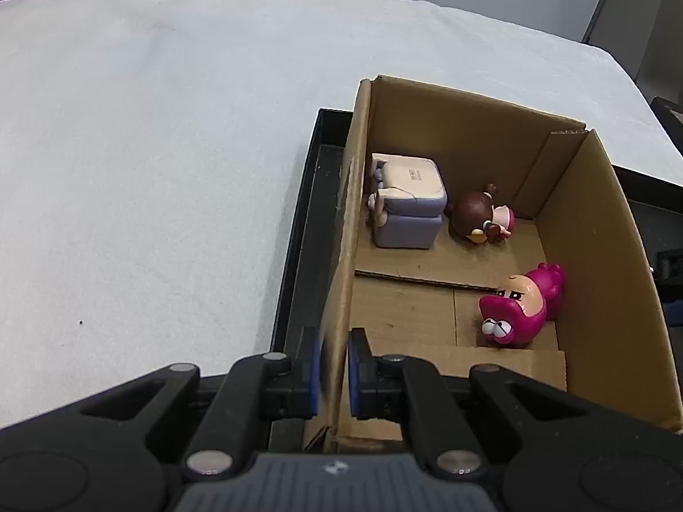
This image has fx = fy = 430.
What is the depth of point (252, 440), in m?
0.067
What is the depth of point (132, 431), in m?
0.063
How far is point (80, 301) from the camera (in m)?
0.226
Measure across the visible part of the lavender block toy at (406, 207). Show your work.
Actual size ≈ 5.5 cm
Edge pixels: (404, 247), (410, 157)
Size in the image = √((410 - 404)² + (247 - 157)²) = 90 px
